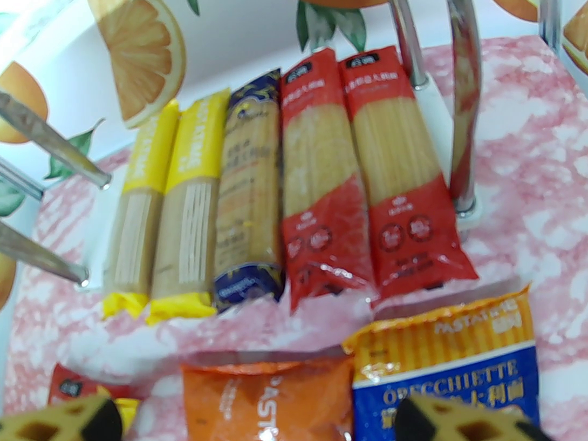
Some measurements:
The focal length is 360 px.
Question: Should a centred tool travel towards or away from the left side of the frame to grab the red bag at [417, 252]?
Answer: Away from

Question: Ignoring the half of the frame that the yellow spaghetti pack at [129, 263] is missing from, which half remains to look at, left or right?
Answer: Left

